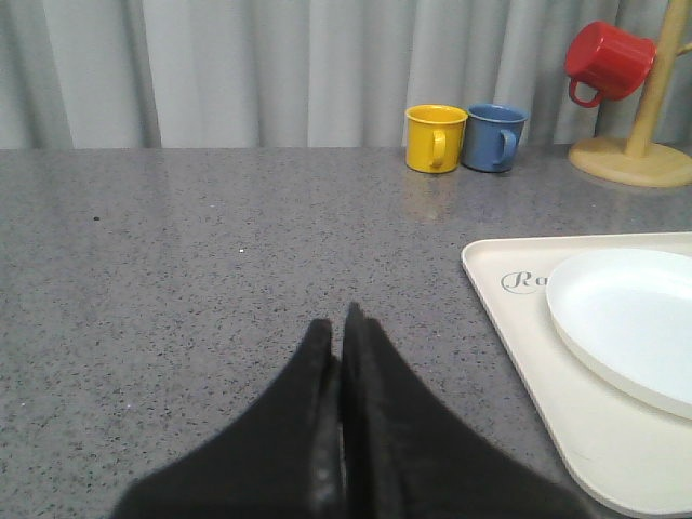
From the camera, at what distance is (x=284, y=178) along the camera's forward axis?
648 mm

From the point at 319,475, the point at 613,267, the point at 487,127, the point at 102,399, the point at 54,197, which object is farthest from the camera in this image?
the point at 487,127

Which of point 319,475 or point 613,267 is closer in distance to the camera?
point 319,475

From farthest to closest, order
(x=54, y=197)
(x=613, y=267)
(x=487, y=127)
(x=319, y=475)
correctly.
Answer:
1. (x=487, y=127)
2. (x=54, y=197)
3. (x=613, y=267)
4. (x=319, y=475)

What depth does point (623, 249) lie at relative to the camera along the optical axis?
46.3 centimetres

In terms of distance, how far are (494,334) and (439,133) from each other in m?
0.302

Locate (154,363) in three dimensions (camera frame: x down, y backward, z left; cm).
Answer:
(8.7, -36.1, 13.0)

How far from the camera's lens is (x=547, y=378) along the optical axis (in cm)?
35.2

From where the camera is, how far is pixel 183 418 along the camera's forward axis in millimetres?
321

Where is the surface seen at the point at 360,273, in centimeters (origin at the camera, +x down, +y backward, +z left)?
(3.3, -46.4, -1.2)

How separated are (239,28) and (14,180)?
32.1 cm

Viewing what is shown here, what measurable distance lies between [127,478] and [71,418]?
0.061m

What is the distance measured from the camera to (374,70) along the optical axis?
2.330ft

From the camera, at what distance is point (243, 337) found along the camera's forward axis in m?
0.385

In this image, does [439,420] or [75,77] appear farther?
[75,77]

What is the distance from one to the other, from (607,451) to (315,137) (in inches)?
21.40

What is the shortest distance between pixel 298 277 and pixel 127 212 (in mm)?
224

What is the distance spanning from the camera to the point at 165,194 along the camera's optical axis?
600 mm

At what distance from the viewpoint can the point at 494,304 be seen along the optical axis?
42.3 centimetres

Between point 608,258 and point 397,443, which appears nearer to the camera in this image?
point 397,443

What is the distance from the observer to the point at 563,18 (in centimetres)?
70.0

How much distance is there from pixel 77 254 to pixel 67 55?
0.318 metres

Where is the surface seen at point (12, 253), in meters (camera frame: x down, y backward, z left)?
(0.016, -0.484, 0.303)
